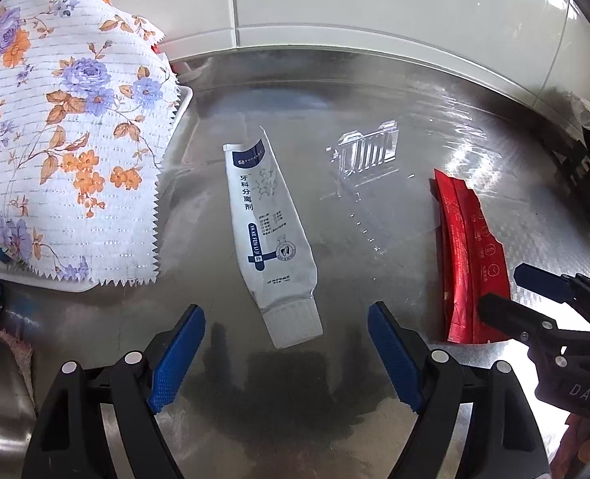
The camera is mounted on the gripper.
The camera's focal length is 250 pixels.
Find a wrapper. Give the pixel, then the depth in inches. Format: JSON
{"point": [469, 253], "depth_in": 5.6}
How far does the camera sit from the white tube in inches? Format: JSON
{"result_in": 5.7}
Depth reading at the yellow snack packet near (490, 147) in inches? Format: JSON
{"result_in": null}
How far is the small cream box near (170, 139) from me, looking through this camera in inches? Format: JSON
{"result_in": null}
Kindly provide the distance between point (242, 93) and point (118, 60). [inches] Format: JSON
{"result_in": 6.7}
